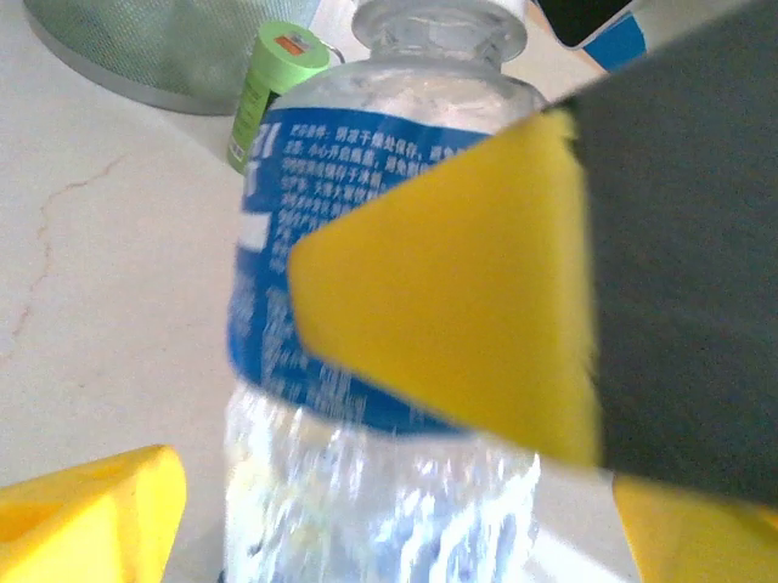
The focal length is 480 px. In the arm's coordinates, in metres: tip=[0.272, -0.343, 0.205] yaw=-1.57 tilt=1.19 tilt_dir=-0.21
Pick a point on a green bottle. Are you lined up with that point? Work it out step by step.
Green bottle: pixel (289, 55)
Spot straight below the gripper: (397, 468)
Offset right in the picture ≈ -0.038 m
Offset up in the picture ≈ 0.278 m
Picture right, in the arm's axes = (cos(yaw), sin(yaw)) = (cos(-1.57), sin(-1.57)) = (0.001, -1.000)
Picture up, in the arm's axes = (-sin(yaw), cos(yaw)) = (1.000, 0.001)
Move = offset right × picture right + offset up × picture up = -0.038 × (0.001, -1.000) + 0.278 × (1.000, 0.001) = (0.278, 0.038) m
New position = tip + move = (0.272, -0.343) + (0.278, 0.038) = (0.550, -0.305) m
Length of the move = √(0.278² + 0.038²) = 0.281 m
Lined up (within 0.02 m)? 0.281 ≥ 0.02, so no
